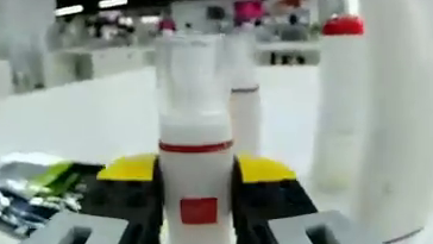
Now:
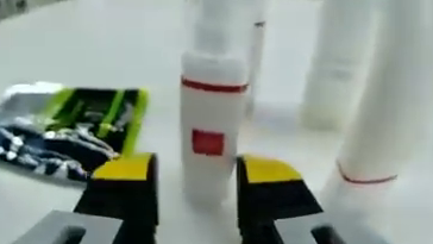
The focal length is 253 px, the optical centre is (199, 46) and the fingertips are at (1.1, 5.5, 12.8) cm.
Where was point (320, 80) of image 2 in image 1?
[326, 138]
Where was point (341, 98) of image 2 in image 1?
[348, 152]
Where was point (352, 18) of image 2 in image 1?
[347, 65]
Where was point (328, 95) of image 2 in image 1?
[336, 153]
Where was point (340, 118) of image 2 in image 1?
[350, 174]
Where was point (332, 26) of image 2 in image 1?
[329, 79]
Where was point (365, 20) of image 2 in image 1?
[360, 64]
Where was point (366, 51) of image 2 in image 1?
[363, 94]
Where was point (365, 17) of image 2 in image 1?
[359, 61]
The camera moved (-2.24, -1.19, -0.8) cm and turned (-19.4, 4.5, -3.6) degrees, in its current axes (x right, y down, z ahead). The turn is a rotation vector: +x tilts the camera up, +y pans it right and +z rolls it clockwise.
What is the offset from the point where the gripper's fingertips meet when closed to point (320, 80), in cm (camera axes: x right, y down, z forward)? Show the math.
Match in image 1: (326, 138)
Lens distortion: too large to triangulate
Depth by eye ≈ 18.7 cm
Right of the camera ≈ 9.8 cm
Down from the camera ≈ 2.8 cm
Offset = (right, down, depth) - fingertips = (9.8, 2.8, 18.7) - (1.1, 5.5, 12.8) = (8.7, -2.7, 5.9) cm
If I closed now, would that point be between the fingertips? no
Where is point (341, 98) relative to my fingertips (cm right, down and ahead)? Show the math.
Match in image 1: (348, 152)
Lens distortion: too large to triangulate
Depth by eye ≈ 17.9 cm
Right of the camera ≈ 11.6 cm
Down from the camera ≈ 4.2 cm
Offset = (right, down, depth) - fingertips = (11.6, 4.2, 17.9) - (1.1, 5.5, 12.8) = (10.5, -1.3, 5.1) cm
If I closed now, would that point be between the fingertips? no
